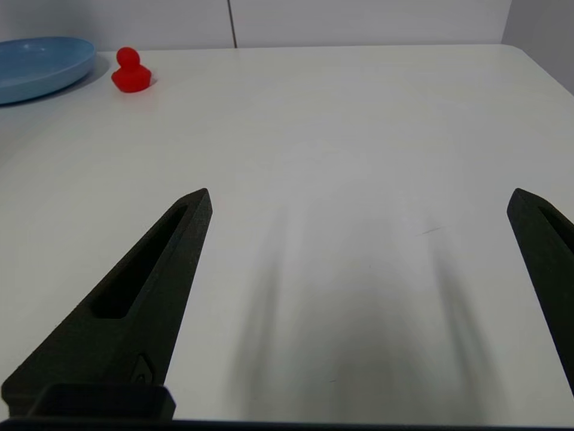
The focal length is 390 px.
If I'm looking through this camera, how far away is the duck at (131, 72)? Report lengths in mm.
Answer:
Close to 444 mm.
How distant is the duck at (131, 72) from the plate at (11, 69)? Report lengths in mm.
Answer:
roughly 201 mm
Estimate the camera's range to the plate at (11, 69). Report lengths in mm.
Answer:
It's about 505 mm away.
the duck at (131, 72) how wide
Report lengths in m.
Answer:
Around 0.038 m, I'd say.
